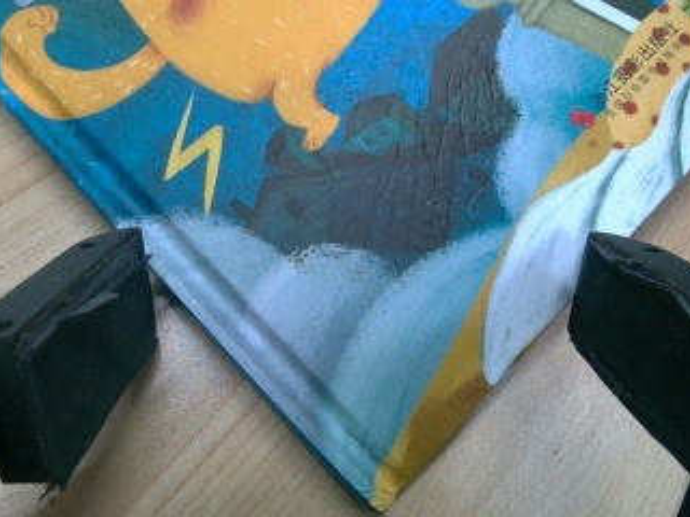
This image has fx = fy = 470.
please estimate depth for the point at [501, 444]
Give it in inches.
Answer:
3.7in
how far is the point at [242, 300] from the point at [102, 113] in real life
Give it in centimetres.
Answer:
5.1cm
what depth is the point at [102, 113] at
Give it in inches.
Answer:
3.8in
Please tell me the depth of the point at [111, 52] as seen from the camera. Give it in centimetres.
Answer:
10.1cm
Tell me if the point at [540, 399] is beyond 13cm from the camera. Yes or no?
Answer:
no
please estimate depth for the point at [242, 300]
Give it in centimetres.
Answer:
8.8cm
